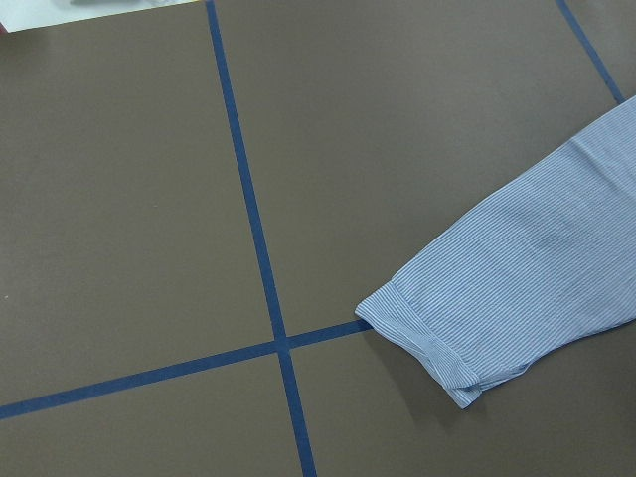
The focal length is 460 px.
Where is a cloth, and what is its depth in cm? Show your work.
Pixel: (531, 275)
Opposite edges: (489, 196), (587, 335)
Span in pixels = √((587 − 489)² + (335 − 196)²) = 170 px
Real span ≈ 14.7 cm
Distance from the camera = focal length × real span / span in pixels = 460 × 14.7 / 170 = 39.8 cm
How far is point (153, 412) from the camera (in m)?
0.364
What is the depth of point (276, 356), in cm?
38.2
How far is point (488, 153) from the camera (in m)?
0.459
